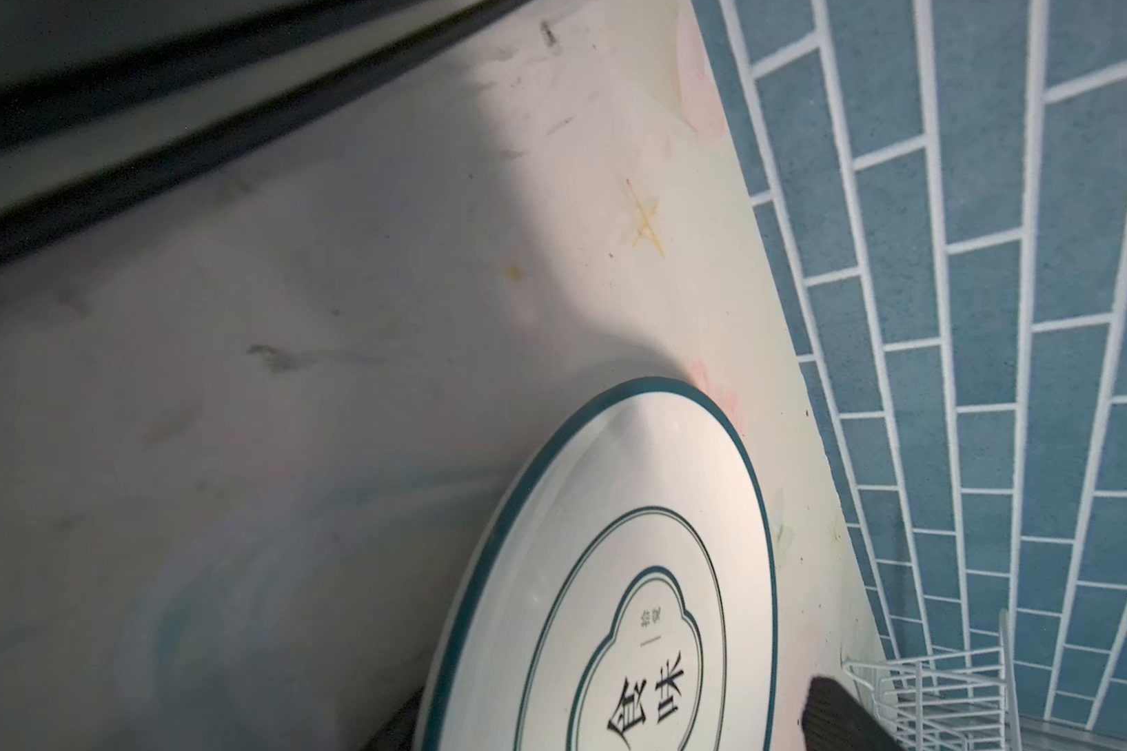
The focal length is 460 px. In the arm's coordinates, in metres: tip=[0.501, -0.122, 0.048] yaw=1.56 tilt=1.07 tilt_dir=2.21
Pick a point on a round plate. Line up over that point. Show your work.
Round plate: at (599, 694)
Spot straight below the gripper: (526, 672)
Offset right in the picture ≈ 0.029 m
Offset up in the picture ≈ -0.014 m
Picture right, in the arm's axes = (cos(yaw), sin(yaw)) = (cos(1.56), sin(1.56)) = (0.011, 1.000)
Picture up, in the arm's axes = (-sin(yaw), cos(yaw)) = (-1.000, 0.011)
Move = offset right × picture right + offset up × picture up = 0.029 × (0.011, 1.000) + (-0.014) × (-1.000, 0.011) = (0.014, 0.029) m
New position = tip + move = (0.501, -0.122) + (0.014, 0.029) = (0.515, -0.093) m
Length of the move = √(0.014² + 0.029²) = 0.032 m
Lined up to begin with (within 0.02 m)? 0.032 ≥ 0.02, so no
